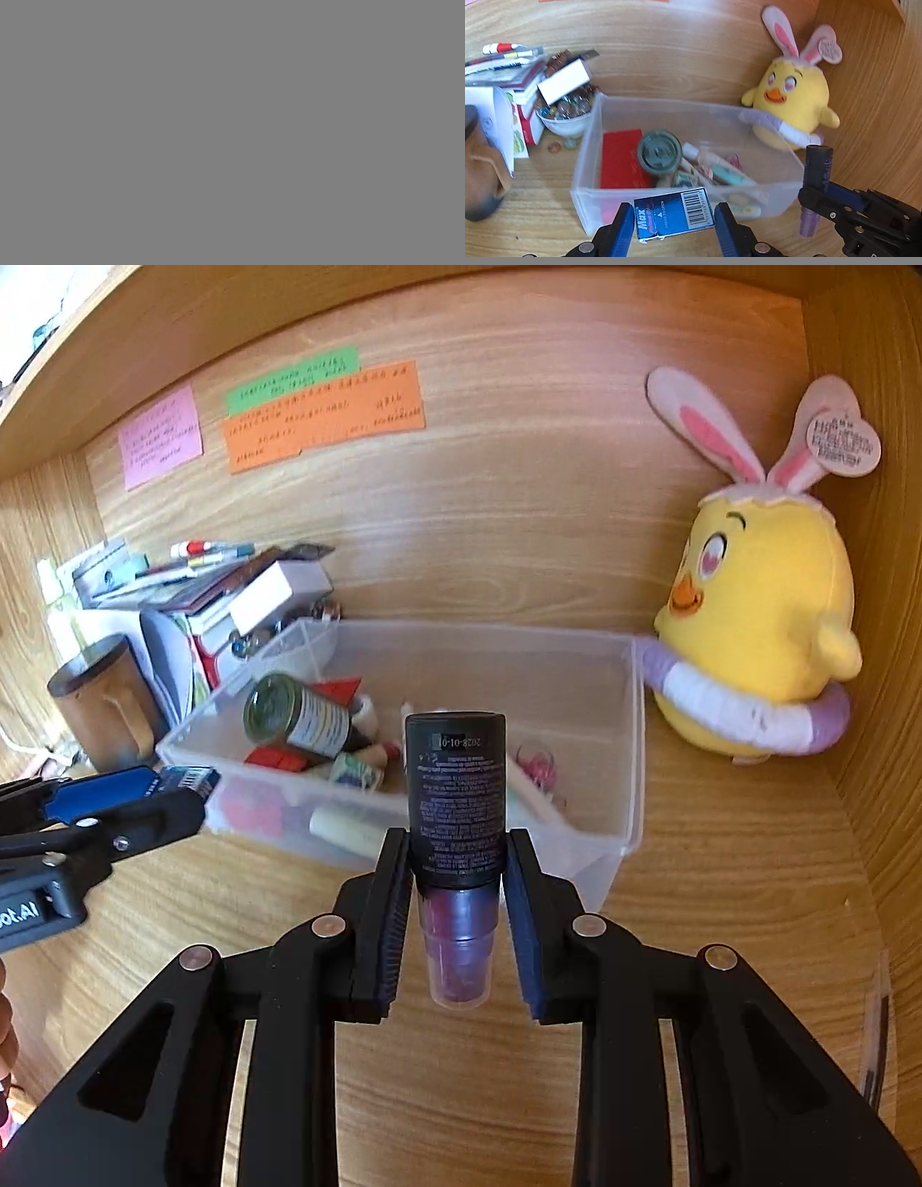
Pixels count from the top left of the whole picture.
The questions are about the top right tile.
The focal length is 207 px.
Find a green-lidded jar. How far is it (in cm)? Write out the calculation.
Location: (659, 154)
Opposite edges: (643, 137), (676, 169)
Size in pixels = √((676 − 643)² + (169 − 137)²) = 46 px
Physical size ≈ 4.0 cm
Depth = focal length × physical size ÷ size in pixels = 207 × 4.0 ÷ 46 = 18.0 cm
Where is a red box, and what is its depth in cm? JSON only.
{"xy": [621, 159], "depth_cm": 23.6}
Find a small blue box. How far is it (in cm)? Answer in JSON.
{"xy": [674, 218], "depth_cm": 11.7}
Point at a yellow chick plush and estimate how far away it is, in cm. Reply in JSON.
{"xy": [793, 110], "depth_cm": 29.1}
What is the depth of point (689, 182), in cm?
22.6
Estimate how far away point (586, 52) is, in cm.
26.1
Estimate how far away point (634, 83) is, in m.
0.347
